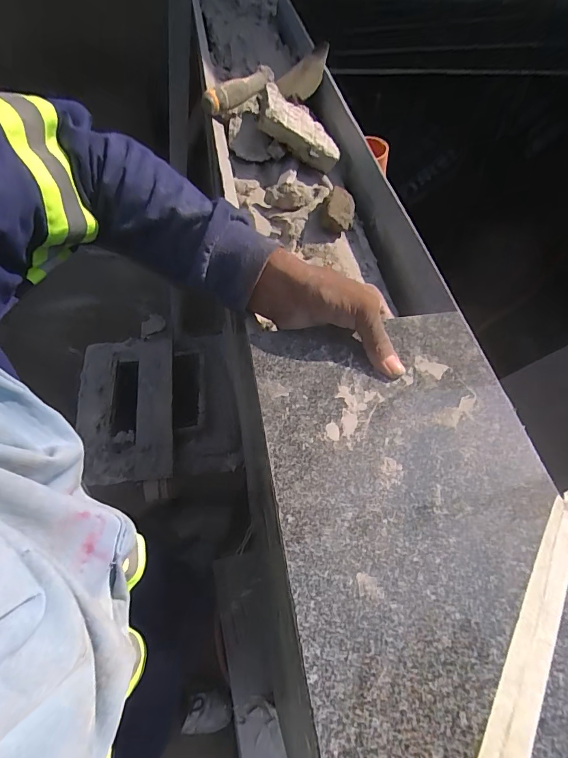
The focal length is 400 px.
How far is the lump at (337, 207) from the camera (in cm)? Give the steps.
Edge pixels: (337, 186), (337, 235)
Real size ~ 6.2 cm
Size in pixels = 235 - 186 = 49 px
Depth = focal length * real size / size in pixels = 400 * 6.2 / 49 = 50.6 cm
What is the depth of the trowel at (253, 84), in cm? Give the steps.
Edge pixels: (204, 110), (325, 66)
Real size ~ 20.1 cm
Size in pixels = sqrt((325 - 204)**2 + (110 - 66)**2) = 129 px
Depth = focal length * real size / size in pixels = 400 * 20.1 / 129 = 62.3 cm
